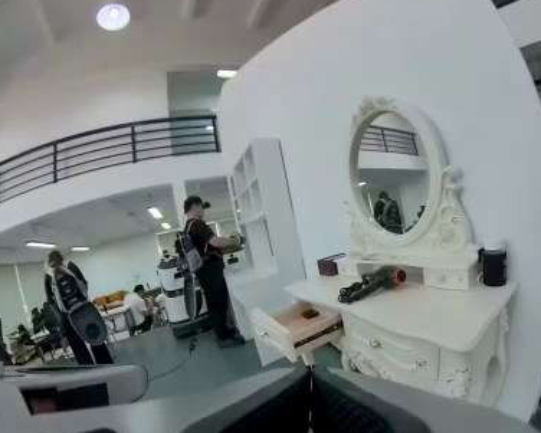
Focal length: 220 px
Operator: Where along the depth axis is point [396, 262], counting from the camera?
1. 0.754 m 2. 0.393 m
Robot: 1
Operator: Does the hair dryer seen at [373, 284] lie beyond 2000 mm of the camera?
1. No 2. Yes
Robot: 1
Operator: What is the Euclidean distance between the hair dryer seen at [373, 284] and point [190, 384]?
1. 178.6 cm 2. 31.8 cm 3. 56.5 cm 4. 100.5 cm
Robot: 1
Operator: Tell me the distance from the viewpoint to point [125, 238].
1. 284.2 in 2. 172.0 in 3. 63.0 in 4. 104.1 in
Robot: 2
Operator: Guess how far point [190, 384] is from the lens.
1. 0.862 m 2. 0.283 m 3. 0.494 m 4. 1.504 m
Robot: 4
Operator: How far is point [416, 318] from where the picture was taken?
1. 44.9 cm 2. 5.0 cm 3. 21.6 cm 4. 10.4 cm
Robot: 1
